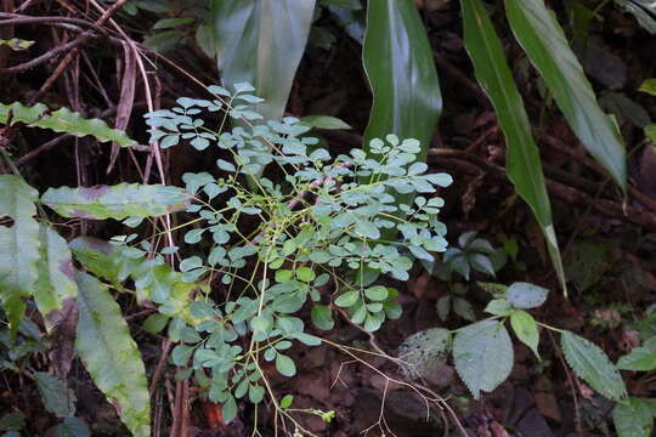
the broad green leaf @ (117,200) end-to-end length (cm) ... 15.7
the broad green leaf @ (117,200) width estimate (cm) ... 3.6
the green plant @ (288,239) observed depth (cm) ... 103.6
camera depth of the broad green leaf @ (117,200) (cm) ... 100.3
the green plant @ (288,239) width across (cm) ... 32.7
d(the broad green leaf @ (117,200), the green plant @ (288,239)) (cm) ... 18.9
